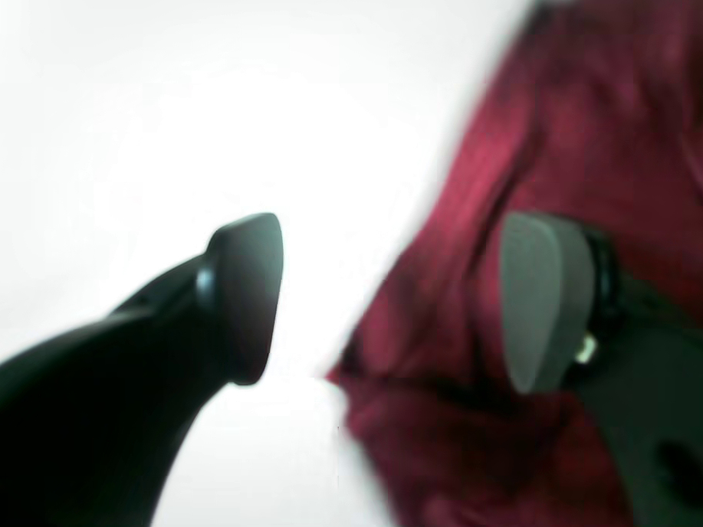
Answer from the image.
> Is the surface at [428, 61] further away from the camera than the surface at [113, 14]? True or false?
false
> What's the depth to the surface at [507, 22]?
17.1 centimetres
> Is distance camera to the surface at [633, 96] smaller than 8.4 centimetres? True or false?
false
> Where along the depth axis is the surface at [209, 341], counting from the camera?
8.2 centimetres
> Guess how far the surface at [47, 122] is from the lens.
25.1 centimetres
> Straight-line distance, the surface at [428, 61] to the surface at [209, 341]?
15.5 centimetres
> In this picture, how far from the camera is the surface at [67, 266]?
24.6 centimetres
